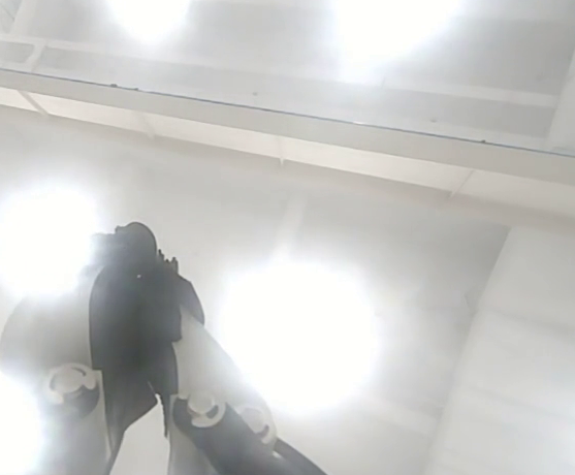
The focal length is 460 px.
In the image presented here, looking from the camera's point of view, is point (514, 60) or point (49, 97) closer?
point (49, 97)

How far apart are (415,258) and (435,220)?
0.549 metres

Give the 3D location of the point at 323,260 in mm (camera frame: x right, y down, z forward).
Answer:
(390, 354, 6537)

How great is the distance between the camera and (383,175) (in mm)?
6398

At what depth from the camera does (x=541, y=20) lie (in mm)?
7458

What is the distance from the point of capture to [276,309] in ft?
20.716

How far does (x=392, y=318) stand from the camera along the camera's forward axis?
6.388 meters

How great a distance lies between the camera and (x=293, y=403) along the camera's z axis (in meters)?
6.014

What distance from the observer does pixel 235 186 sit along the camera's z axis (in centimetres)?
671.1

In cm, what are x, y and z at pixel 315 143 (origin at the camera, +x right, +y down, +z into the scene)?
(22.8, -106.4, 591.3)

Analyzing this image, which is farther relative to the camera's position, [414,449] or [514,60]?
[514,60]

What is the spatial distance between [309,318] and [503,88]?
381.2cm

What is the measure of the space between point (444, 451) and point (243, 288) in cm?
300.4

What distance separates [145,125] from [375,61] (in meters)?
3.191

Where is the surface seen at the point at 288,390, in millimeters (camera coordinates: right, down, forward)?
(-25, 2012, 6051)

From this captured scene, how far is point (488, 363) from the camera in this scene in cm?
624.7

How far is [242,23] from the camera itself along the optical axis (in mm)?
7173

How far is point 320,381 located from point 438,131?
357.0cm

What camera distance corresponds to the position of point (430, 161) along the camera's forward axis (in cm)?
594.8

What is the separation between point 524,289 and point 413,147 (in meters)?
2.214
